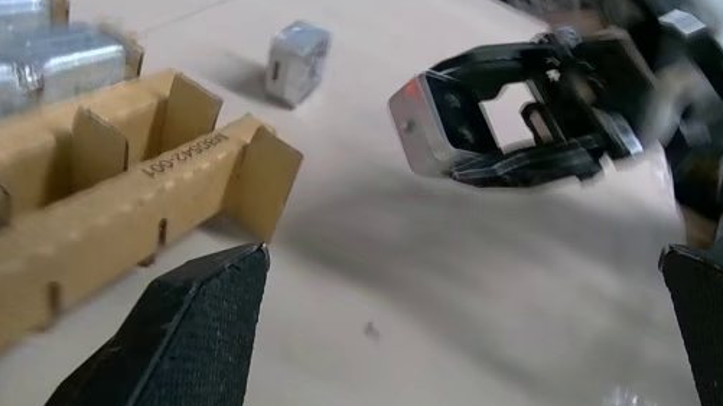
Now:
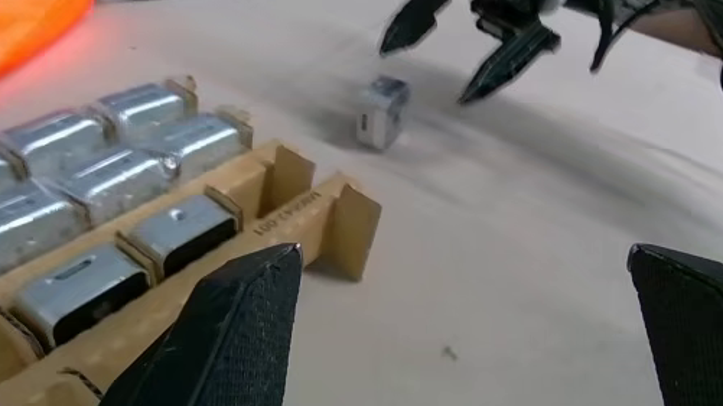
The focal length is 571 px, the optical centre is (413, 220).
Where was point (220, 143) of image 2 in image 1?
[99, 61]
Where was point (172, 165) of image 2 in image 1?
[31, 76]
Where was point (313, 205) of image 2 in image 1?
[219, 149]
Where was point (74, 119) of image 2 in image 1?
out of view
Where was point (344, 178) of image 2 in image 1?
[257, 121]
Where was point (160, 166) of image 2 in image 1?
[15, 76]
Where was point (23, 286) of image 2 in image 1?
out of view
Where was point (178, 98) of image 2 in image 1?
[42, 0]
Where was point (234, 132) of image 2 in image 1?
[119, 49]
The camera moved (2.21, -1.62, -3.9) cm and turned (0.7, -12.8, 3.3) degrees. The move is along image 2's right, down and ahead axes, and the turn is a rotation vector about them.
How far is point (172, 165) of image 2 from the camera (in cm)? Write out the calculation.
Same point in image 1: (31, 76)
Lens distortion: small
With the camera's turn undone = (31, 76) rotated by (-0.7, 12.8, -3.3) degrees = (188, 115)
Shift in y = 115 - 165 = -50 px
Pixels from centre = 115 - 220 = -105 px
Depth = (focal length × move down - pixels from centre × move ahead) / shift = (571 × (-1.62) - (-105) × (-3.9)) / (-50) = (-925.02 - 409.5) / (-50) = -1334.52 / (-50) = 26.7 cm
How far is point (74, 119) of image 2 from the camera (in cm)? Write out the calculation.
Same point in image 1: out of view, so can't triangulate
Depth ≈ 27.7 cm
